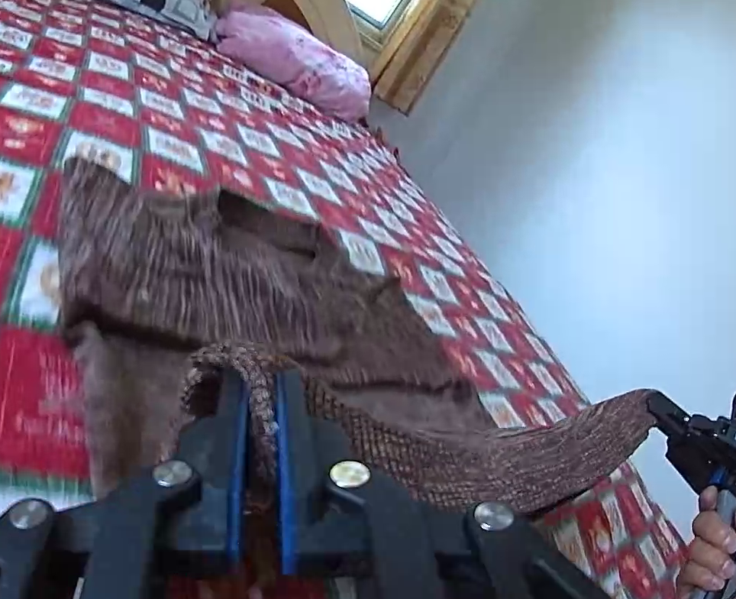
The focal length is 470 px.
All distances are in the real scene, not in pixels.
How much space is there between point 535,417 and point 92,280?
1.866 ft

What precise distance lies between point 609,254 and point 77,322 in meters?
1.844

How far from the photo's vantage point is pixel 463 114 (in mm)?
2359

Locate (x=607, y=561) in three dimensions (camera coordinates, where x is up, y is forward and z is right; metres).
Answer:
(-0.333, 0.478, 0.329)

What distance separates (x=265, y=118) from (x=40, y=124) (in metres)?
0.598

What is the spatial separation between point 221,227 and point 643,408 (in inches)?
16.94

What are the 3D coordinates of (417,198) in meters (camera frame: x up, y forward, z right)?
(0.271, 1.250, 0.139)

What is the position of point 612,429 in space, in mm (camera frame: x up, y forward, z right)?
(-103, 325, 199)

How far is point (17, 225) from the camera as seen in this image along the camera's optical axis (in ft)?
0.886

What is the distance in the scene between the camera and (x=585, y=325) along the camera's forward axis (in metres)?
1.705

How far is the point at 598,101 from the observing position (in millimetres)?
1792

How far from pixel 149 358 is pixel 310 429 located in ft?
0.706

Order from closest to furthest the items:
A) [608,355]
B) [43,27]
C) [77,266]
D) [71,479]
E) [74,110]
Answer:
[71,479] < [77,266] < [74,110] < [43,27] < [608,355]

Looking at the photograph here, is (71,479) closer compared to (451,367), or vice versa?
(71,479)

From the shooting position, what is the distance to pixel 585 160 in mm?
1829

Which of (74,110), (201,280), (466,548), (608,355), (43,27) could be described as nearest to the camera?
(466,548)

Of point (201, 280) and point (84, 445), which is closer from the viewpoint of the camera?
point (84, 445)

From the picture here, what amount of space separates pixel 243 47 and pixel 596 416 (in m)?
1.383

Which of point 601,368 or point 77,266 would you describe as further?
point 601,368

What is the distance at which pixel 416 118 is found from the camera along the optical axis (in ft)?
7.305

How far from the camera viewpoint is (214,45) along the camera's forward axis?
4.151ft

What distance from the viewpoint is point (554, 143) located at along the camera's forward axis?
1963 mm

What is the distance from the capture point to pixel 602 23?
1.775 metres
